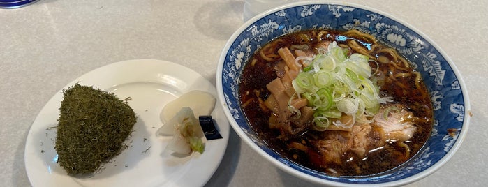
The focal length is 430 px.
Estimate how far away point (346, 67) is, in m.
0.341
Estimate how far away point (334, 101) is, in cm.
32.5
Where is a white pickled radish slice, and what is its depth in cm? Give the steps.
Pixel: (191, 102)
Endpoints: (161, 111), (216, 99)
Apparent size = √((216 − 161)² + (111 − 99)²) = 56 px
Real size ≈ 5.3 cm
Depth = focal length × real size / apparent size = 430 × 5.3 / 56 = 40.7 cm
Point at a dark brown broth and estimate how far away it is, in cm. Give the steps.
Pixel: (306, 159)
Endpoints: (239, 89), (429, 134)
Apparent size = √((429 − 239)² + (134 − 89)²) = 195 px
Real size ≈ 15.9 cm
Depth = focal length × real size / apparent size = 430 × 15.9 / 195 = 35.1 cm
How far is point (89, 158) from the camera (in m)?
0.354
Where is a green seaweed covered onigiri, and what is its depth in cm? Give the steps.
Pixel: (91, 128)
Endpoints: (72, 174), (106, 91)
Apparent size = √((106 − 72)² + (174 − 91)²) = 90 px
Real size ≈ 7.7 cm
Depth = focal length × real size / apparent size = 430 × 7.7 / 90 = 36.8 cm
